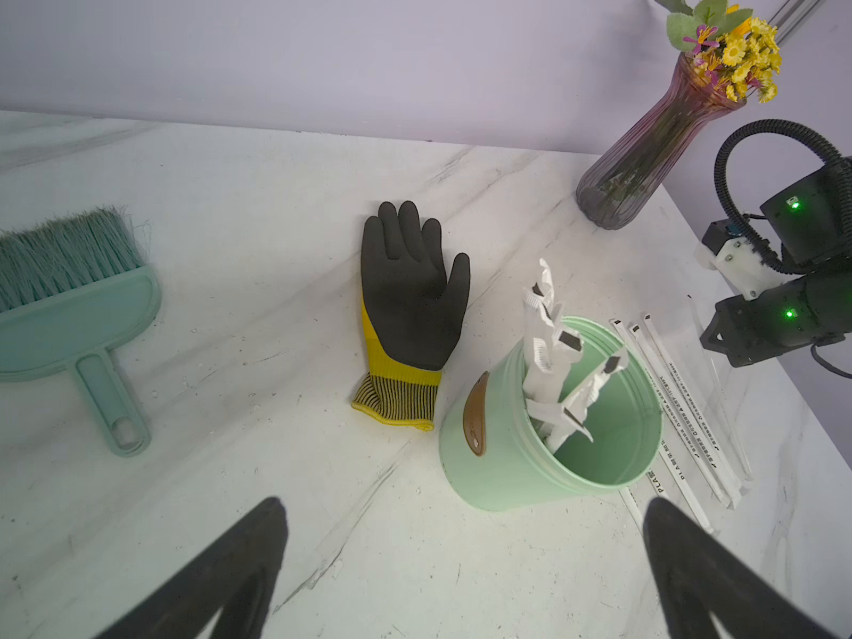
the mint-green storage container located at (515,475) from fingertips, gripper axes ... Right: 2.9 cm / down: 9.8 cm / forward: 9.6 cm
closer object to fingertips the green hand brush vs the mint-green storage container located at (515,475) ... The mint-green storage container
